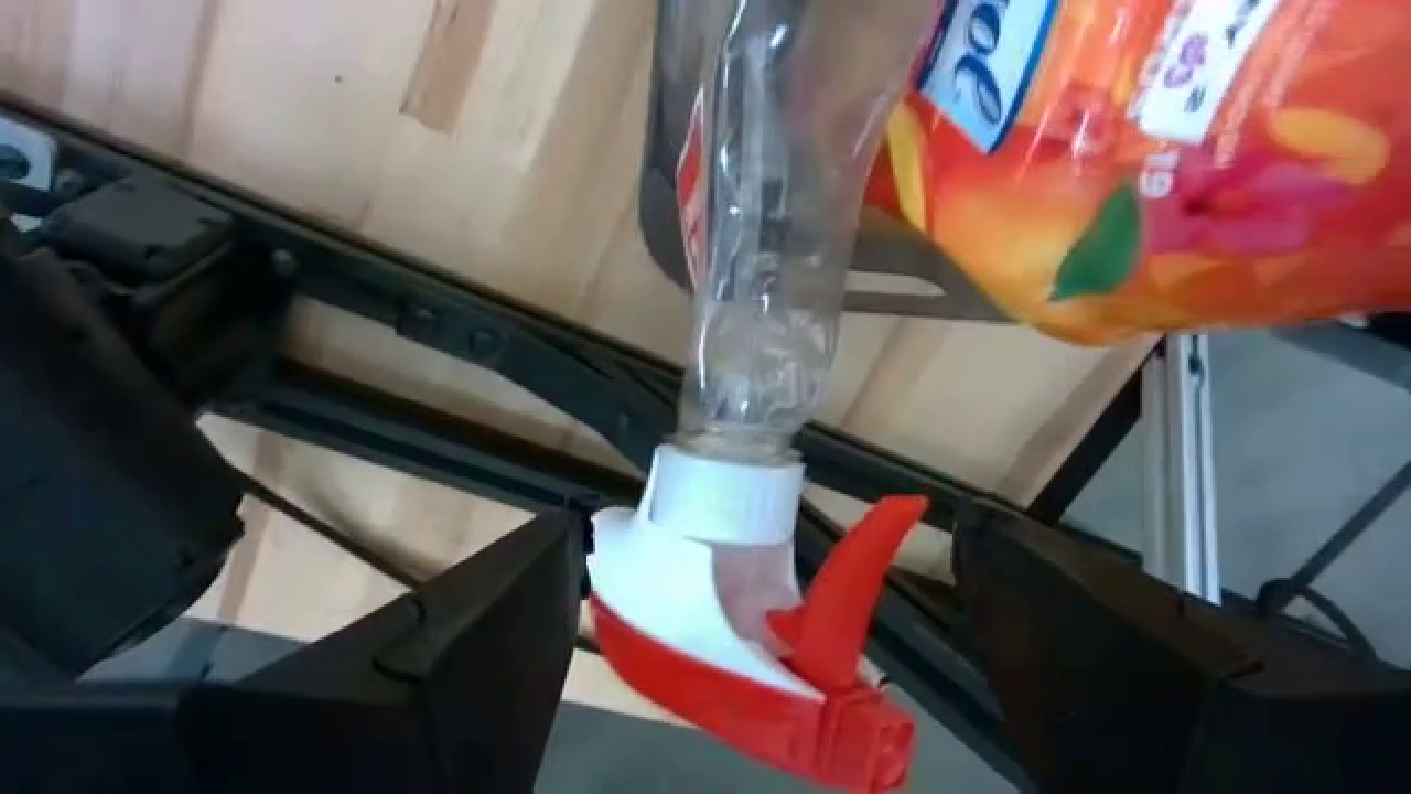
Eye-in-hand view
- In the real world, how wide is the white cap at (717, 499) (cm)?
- 1.6 cm
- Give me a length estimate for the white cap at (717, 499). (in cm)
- 3.2 cm
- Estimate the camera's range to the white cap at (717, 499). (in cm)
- 14.4 cm
